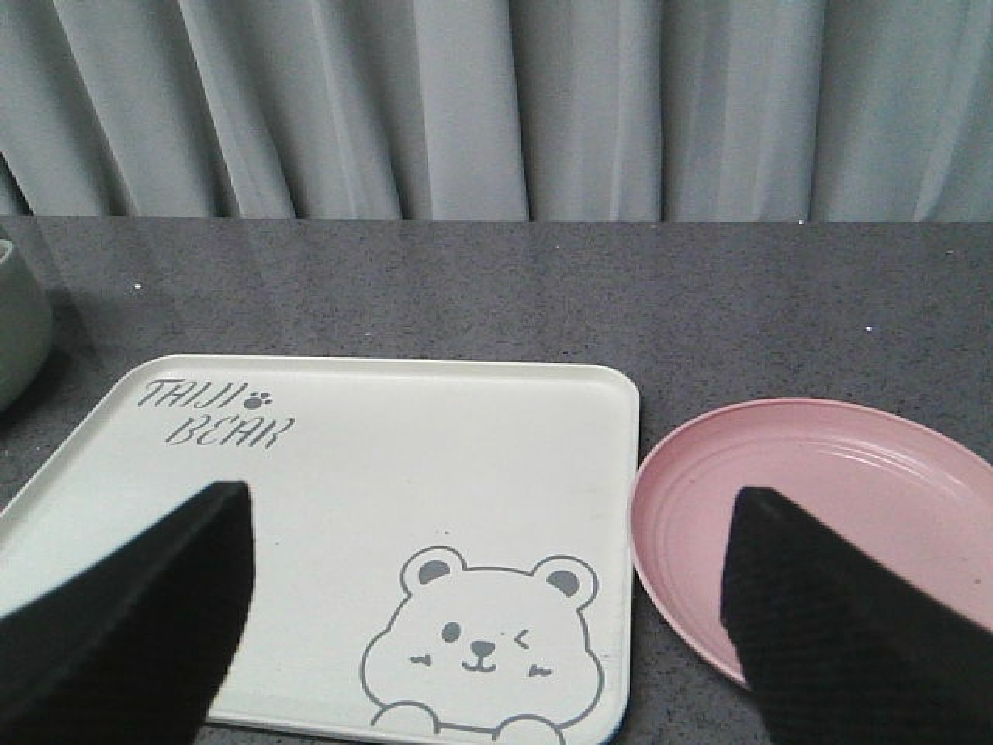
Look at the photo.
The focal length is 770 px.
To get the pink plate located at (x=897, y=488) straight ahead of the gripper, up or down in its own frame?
down
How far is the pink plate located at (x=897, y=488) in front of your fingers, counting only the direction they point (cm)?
26.4 centimetres
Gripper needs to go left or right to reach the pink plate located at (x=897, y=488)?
right
